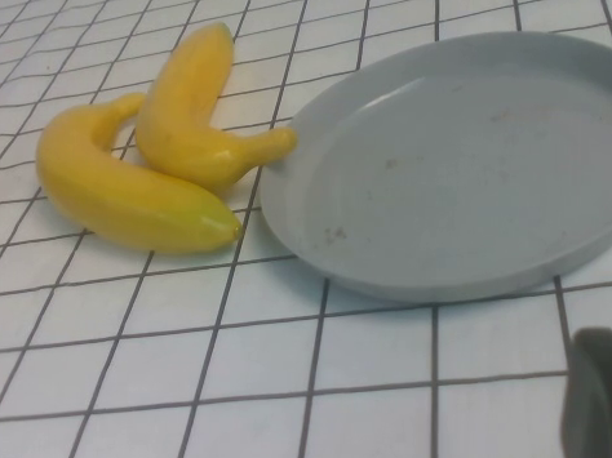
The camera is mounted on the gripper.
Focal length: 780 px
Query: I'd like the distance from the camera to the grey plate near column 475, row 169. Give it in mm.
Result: Approximately 371mm
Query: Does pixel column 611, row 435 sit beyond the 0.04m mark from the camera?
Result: Yes
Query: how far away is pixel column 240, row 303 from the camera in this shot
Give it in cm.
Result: Approximately 36cm
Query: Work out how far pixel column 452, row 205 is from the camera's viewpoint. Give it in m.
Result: Approximately 0.36m
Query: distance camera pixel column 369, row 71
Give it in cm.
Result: Approximately 44cm
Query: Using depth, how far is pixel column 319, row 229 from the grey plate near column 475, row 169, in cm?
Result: Approximately 8cm
